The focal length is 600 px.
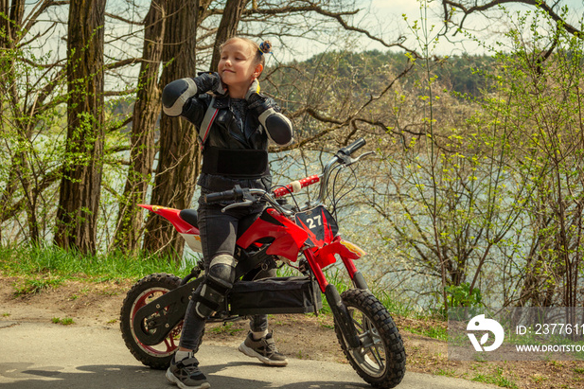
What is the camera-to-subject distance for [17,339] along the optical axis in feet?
15.2

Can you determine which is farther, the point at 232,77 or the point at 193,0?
the point at 193,0

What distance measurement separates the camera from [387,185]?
1086cm

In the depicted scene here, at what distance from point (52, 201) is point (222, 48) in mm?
5758

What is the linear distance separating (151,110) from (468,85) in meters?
5.09

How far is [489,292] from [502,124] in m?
3.32

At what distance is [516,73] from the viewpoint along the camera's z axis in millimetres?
6589

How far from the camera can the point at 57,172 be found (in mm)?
7814

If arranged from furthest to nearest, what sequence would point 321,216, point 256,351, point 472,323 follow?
1. point 472,323
2. point 256,351
3. point 321,216

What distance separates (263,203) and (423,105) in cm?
755

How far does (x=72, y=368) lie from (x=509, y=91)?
5.51 meters

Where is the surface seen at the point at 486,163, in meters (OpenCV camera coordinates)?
(2.84, -0.45, 8.64)

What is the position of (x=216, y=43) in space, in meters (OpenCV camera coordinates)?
(-1.26, -2.53, 9.98)

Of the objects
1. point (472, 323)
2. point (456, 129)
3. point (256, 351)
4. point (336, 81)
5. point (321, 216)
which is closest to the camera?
point (321, 216)

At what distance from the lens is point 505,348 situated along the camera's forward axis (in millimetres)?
5195

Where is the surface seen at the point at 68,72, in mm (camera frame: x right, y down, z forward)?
(-2924, -1599, 7841)

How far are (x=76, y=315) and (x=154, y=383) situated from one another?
2.01m

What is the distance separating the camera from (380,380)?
357 cm

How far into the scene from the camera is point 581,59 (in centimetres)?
627

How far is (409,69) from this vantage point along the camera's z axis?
34.9ft

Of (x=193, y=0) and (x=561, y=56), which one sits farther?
(x=193, y=0)

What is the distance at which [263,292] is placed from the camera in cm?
358

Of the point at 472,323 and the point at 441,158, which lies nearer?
the point at 472,323
